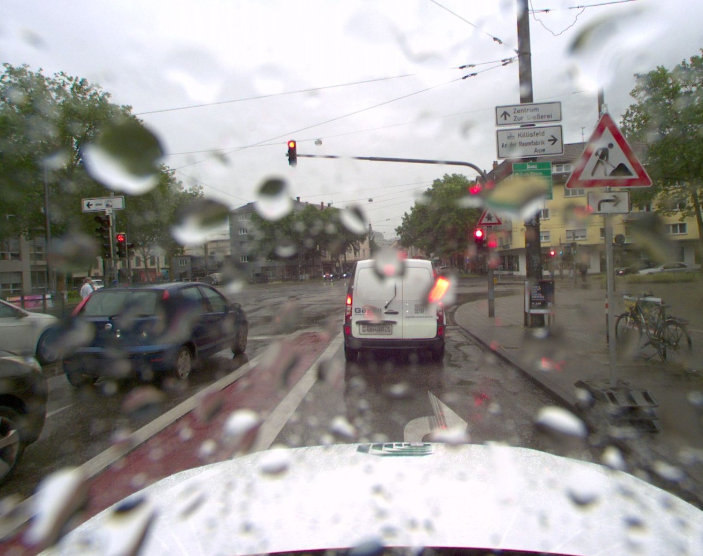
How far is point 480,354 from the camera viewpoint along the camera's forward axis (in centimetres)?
804

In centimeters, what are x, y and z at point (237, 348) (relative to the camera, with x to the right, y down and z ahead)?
(-215, 133, 896)

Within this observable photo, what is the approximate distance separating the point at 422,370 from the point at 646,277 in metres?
32.3

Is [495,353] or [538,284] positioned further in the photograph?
[538,284]

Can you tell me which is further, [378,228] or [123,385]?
[378,228]

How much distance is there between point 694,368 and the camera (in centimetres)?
640

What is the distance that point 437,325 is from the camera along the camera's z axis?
7442 mm

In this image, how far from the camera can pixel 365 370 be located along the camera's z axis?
7.50 m

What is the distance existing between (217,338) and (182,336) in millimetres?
1275

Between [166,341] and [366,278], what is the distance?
3.13 meters

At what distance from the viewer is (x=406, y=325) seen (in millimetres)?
7473

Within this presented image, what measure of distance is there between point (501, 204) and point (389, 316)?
20.7 feet

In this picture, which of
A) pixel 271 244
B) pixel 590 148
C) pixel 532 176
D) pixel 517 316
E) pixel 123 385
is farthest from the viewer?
pixel 271 244

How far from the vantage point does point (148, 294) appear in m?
6.52

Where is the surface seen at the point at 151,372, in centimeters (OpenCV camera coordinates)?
(-267, 126, 640)

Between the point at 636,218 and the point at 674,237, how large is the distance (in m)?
4.67

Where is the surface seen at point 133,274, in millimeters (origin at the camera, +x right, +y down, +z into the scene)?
(-2967, -45, 6505)

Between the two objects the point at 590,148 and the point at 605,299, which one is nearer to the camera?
the point at 590,148

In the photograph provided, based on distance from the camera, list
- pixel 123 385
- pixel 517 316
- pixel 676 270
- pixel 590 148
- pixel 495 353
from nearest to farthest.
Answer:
pixel 590 148, pixel 123 385, pixel 495 353, pixel 517 316, pixel 676 270

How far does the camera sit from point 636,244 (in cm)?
5103

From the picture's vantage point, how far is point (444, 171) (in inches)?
486

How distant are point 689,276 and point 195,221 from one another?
72.9m

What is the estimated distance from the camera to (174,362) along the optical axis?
21.2ft
